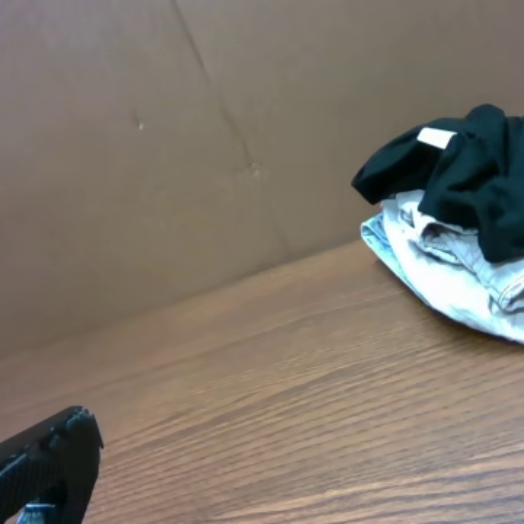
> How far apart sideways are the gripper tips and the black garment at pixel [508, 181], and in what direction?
Looks like 5.4 in right.
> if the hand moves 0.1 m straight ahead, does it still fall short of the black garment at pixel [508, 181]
yep
